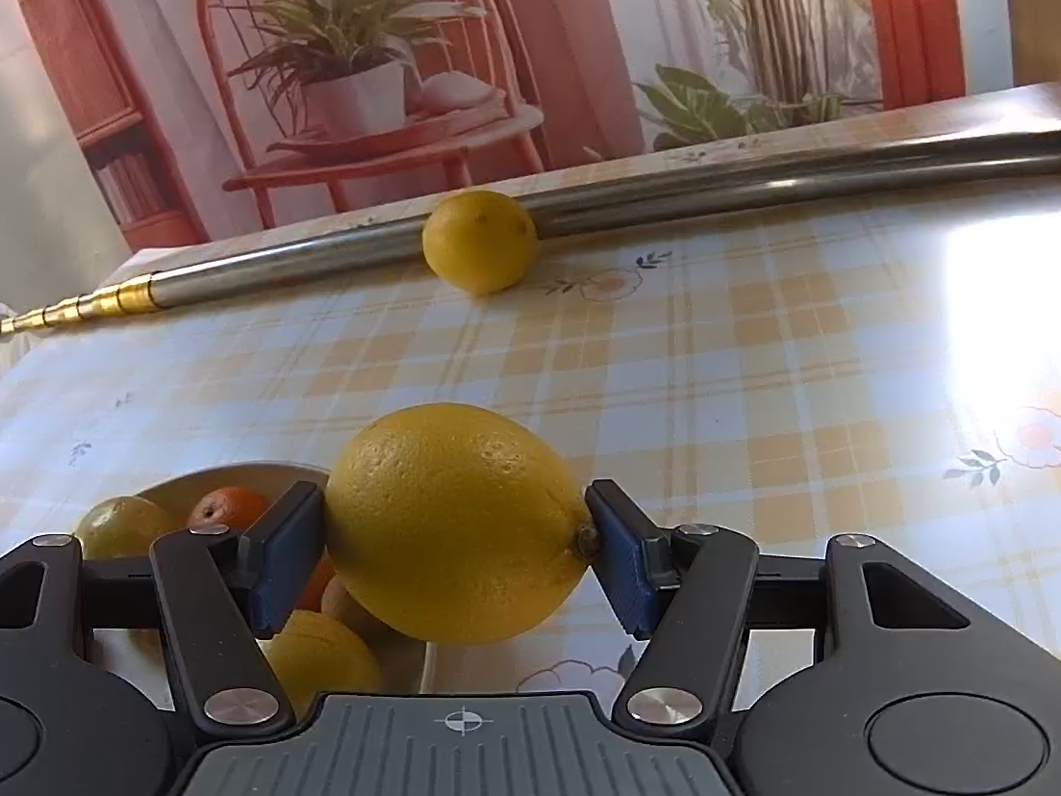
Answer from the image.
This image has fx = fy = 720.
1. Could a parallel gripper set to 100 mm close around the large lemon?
yes
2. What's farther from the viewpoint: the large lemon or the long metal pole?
the long metal pole
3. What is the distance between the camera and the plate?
270 mm
